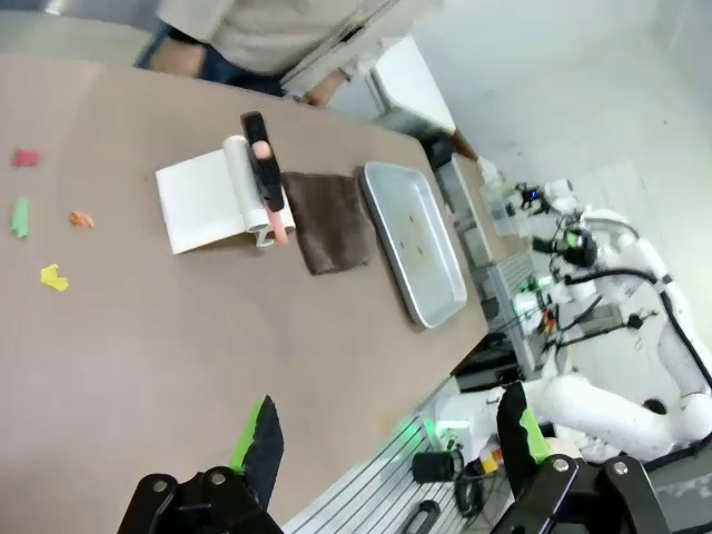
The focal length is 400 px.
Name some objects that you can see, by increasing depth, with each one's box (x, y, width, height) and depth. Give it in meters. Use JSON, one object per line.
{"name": "green piece", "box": [11, 197, 19, 42], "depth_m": 0.277}
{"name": "red piece", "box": [13, 149, 27, 18], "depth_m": 0.286}
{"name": "yellow piece", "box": [40, 264, 29, 27], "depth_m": 0.294}
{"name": "orange piece", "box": [69, 211, 26, 18], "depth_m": 0.333}
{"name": "white paper notepad", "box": [156, 136, 139, 118], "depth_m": 0.423}
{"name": "brown cloth", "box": [283, 172, 93, 103], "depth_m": 0.650}
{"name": "gray plastic tray", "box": [362, 162, 105, 166], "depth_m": 0.904}
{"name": "yellow piece", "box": [481, 455, 17, 19], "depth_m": 1.026}

